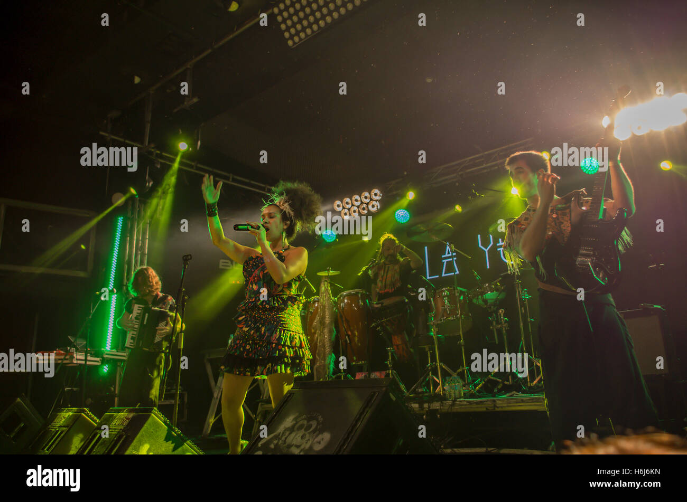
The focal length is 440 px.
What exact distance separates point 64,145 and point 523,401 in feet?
25.1

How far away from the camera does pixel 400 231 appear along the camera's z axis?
32.6ft

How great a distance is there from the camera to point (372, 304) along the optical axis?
660cm

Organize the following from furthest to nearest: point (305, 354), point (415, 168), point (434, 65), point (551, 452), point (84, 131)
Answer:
1. point (415, 168)
2. point (84, 131)
3. point (434, 65)
4. point (551, 452)
5. point (305, 354)

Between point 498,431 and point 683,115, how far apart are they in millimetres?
4653

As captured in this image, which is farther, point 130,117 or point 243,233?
point 243,233

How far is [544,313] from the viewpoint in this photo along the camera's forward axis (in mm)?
2250

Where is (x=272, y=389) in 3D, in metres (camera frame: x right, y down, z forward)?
(-0.46, 0.90, 2.85)

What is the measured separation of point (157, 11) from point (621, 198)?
15.8 feet

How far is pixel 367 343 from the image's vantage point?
6367 millimetres

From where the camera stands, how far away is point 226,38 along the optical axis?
5.07 m

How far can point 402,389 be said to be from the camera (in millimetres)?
5680

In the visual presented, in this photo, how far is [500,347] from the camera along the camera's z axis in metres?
7.62

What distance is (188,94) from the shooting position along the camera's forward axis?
5988 mm

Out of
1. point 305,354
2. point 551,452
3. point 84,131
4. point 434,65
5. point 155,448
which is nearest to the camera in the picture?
point 155,448

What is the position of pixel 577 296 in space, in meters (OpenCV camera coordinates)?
(1.14, 0.22, 2.15)

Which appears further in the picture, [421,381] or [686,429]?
[421,381]

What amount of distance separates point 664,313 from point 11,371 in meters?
8.62

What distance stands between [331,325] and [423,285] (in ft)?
5.29

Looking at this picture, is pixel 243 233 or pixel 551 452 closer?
pixel 551 452

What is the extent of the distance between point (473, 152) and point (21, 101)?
7.47 m

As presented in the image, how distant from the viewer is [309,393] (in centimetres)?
229

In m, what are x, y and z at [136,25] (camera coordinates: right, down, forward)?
(-2.30, -2.50, 4.88)
